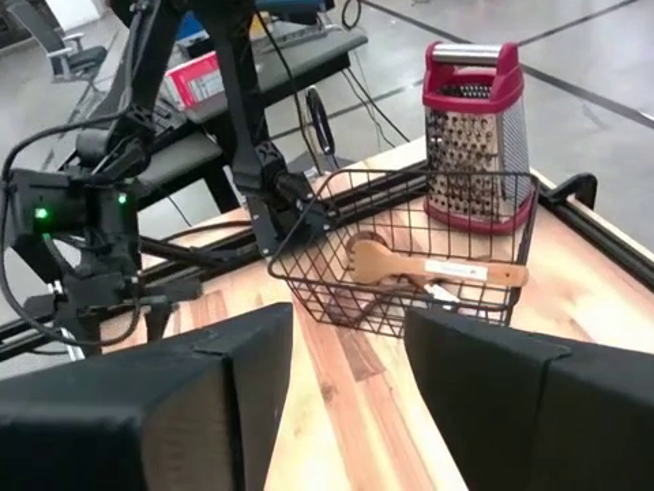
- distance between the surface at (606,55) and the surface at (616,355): 3.63 meters.
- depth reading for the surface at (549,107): 2.65 meters.
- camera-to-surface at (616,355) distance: 0.06 meters.
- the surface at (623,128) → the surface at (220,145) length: 2.24 meters.
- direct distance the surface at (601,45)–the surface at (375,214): 3.21 meters.
